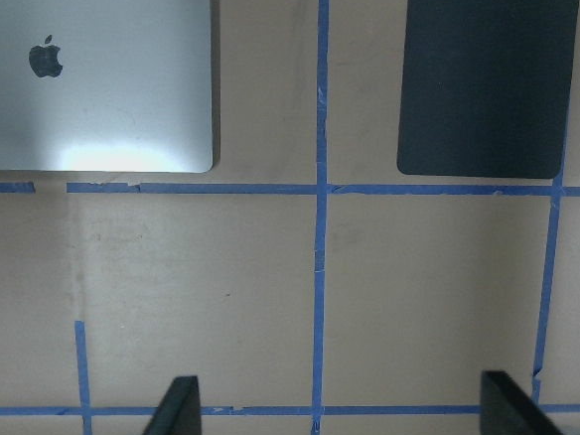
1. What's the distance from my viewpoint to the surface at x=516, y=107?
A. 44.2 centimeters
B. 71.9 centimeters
A. 44.2 centimeters
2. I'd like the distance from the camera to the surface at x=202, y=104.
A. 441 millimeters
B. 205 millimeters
A. 441 millimeters
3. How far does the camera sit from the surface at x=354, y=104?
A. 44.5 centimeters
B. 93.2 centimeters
A. 44.5 centimeters
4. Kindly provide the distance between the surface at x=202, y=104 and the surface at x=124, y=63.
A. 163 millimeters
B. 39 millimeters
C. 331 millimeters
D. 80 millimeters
D. 80 millimeters
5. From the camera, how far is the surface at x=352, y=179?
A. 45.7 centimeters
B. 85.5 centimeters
A. 45.7 centimeters
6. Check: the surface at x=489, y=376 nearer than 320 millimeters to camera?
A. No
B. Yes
B. Yes
